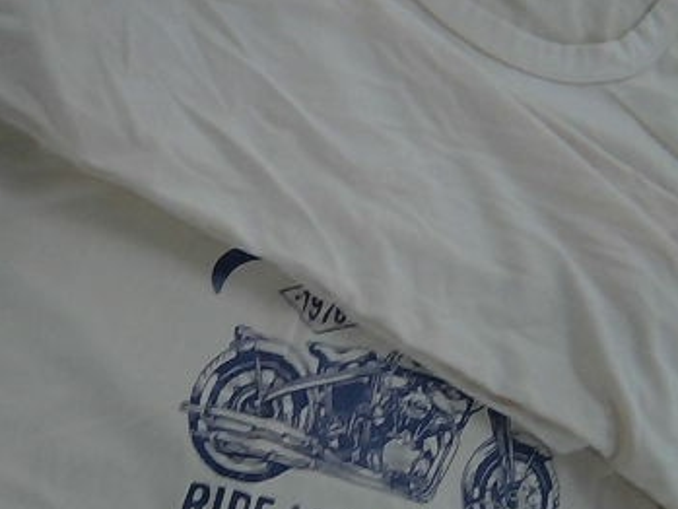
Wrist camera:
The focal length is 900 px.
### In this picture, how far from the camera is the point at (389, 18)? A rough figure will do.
15 inches

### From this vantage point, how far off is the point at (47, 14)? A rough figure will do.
12 inches

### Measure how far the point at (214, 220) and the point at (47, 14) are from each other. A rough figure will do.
3 inches

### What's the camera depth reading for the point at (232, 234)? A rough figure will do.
13 inches

